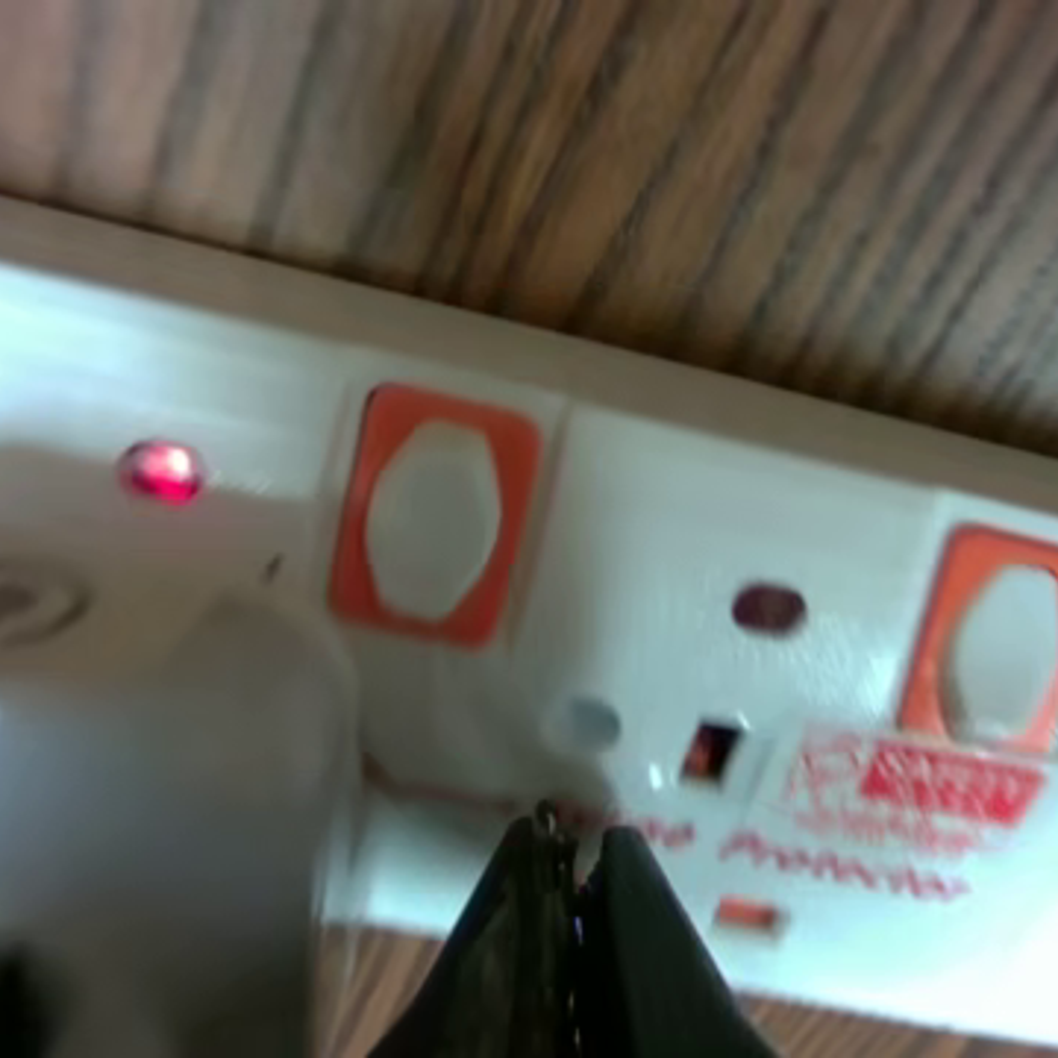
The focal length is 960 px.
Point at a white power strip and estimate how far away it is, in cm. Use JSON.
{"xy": [965, 689], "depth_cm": 9.1}
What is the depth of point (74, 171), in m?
0.093
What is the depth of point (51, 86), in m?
0.089
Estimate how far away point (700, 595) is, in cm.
8.7
